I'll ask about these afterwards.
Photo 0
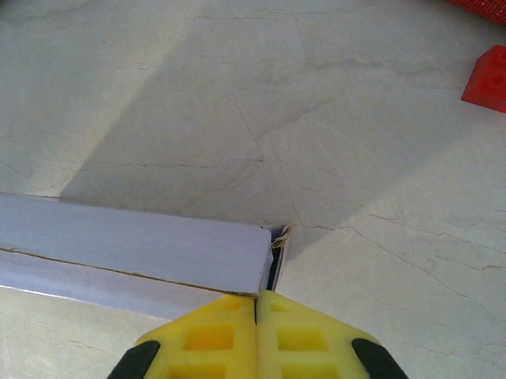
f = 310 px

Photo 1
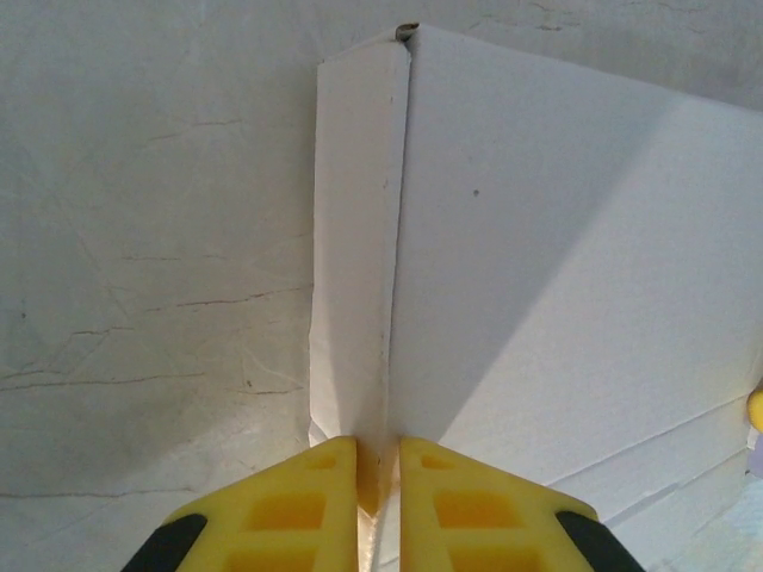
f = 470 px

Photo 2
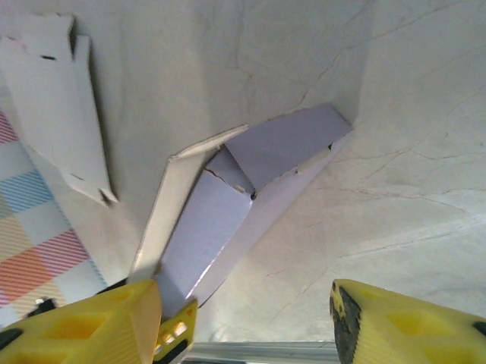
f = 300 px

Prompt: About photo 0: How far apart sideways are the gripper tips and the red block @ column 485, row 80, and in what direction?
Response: 14.9 cm to the right

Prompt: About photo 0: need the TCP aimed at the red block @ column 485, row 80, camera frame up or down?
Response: up

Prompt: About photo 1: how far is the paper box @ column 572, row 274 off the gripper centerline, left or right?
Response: 4.5 cm to the right

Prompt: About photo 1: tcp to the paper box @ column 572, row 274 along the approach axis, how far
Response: about 3.1 cm

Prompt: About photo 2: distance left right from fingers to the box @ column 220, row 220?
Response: 1.1 cm to the left

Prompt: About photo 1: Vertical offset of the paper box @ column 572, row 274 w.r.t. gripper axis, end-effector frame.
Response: 2.7 cm up

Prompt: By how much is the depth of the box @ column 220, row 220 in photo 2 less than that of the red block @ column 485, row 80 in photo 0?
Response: 4.6 cm

